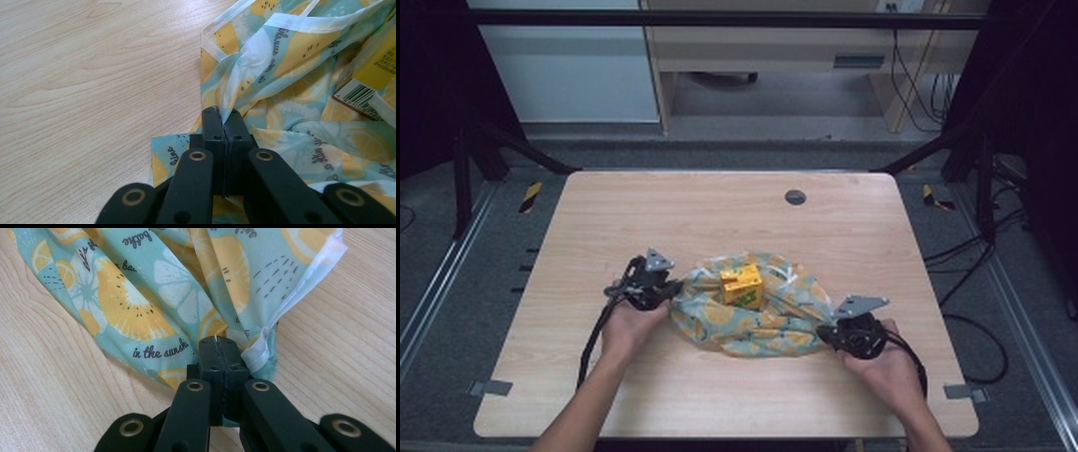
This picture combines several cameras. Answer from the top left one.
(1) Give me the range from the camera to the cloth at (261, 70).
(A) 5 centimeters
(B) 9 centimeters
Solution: B
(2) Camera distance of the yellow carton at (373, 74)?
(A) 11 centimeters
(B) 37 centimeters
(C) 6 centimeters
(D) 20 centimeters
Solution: A
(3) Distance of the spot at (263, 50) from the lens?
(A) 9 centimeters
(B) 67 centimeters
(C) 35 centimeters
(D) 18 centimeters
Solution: A
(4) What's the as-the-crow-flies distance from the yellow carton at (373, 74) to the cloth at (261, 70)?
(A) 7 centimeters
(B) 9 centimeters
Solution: A
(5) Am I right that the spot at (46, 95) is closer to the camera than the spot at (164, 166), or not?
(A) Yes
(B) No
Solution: B
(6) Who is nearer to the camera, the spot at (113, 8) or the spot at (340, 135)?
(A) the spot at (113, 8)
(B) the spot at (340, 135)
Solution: B
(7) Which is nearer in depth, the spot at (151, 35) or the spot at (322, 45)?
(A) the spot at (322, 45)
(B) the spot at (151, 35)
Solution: A
